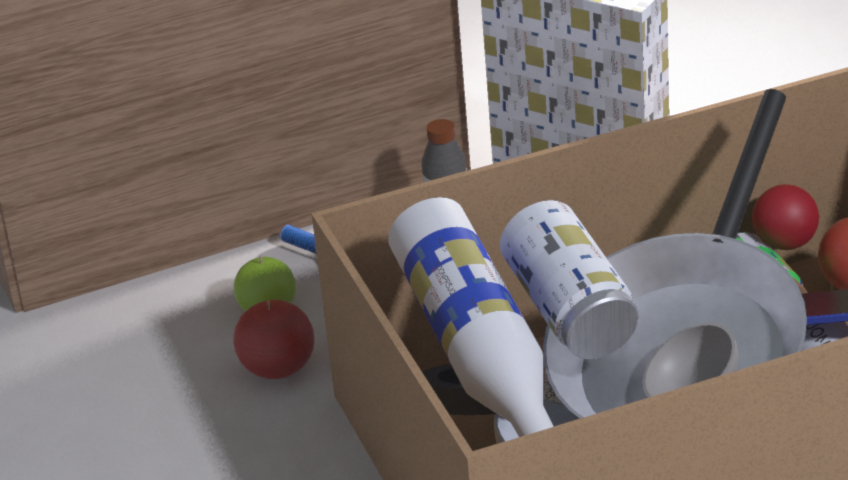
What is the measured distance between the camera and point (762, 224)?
90.80 inches

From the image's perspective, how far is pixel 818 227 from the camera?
7.916 ft

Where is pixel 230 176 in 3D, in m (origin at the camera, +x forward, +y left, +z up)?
(2.484, 0.208, 0.068)

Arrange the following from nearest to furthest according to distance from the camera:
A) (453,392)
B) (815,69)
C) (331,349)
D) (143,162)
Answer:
(453,392) < (331,349) < (143,162) < (815,69)

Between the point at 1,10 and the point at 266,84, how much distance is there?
12.11 inches

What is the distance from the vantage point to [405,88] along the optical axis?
251.9cm

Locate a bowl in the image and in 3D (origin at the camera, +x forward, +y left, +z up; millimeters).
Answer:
(691,358), at (2094, -243, -108)

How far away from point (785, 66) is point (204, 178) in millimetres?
742

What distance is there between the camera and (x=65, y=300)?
2477 mm

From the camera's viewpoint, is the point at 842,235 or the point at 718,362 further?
the point at 842,235

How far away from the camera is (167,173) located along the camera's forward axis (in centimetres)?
245.0

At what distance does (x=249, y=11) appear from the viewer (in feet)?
7.84

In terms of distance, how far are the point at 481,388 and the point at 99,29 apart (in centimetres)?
60.6

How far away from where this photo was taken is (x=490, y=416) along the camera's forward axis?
2254mm

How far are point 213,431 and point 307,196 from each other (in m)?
0.36

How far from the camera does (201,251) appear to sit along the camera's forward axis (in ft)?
8.26

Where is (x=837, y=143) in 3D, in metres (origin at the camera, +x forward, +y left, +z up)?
(2.363, -0.423, 0.099)

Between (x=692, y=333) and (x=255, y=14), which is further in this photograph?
(x=255, y=14)

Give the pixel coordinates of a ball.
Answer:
[785, 217]
